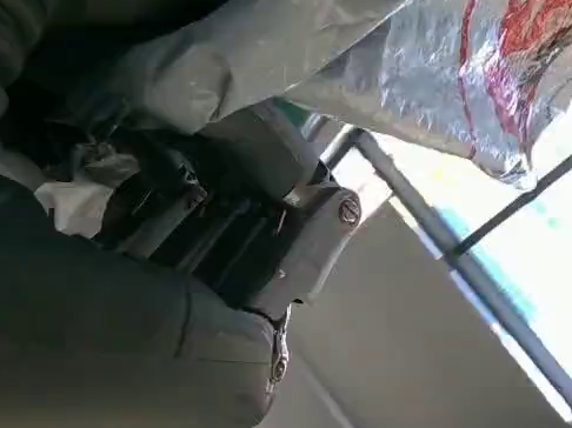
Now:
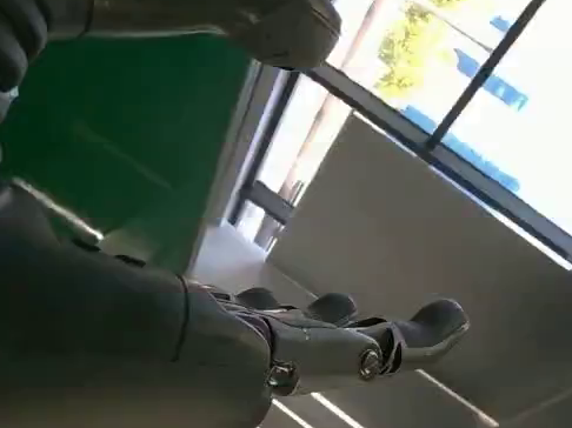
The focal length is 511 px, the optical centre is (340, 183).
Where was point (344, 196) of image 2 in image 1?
[359, 277]
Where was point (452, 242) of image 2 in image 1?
[454, 355]
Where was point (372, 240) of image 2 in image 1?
[375, 328]
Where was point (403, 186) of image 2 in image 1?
[420, 283]
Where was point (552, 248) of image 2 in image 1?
[556, 393]
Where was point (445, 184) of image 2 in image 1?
[462, 293]
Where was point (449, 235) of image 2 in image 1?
[453, 347]
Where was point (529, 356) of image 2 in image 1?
out of view
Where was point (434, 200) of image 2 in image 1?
[448, 307]
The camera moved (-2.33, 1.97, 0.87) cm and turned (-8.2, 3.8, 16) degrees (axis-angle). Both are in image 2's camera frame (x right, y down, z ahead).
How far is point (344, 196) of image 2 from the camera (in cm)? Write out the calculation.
Same point in image 1: (359, 277)
Lens distortion: small
Corrected for the turn = (359, 277) rotated by (8.2, -3.8, -16) degrees = (340, 200)
Parallax in x = 340 - 344 = -4 px, too small to triangulate
Estimated depth ~ 316.0 cm
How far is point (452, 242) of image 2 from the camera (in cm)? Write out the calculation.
Same point in image 1: (454, 355)
Lens distortion: small
Corrected for the turn = (454, 355) rotated by (8.2, -3.8, -16) degrees = (447, 245)
Parallax in x = 447 - 452 = -5 px, too small to triangulate
Estimated depth ~ 299.6 cm
